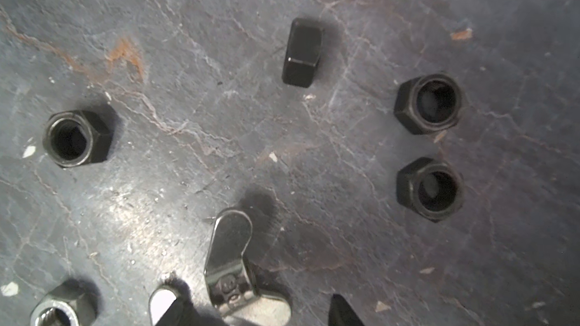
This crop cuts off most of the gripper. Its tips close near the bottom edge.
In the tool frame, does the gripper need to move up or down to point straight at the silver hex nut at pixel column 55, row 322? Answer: Down
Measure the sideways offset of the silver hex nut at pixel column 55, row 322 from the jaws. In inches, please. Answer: Left by 3.4 in
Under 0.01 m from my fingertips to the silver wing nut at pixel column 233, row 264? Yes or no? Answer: No
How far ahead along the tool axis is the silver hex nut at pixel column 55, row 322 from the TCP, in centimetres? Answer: 1.5 cm
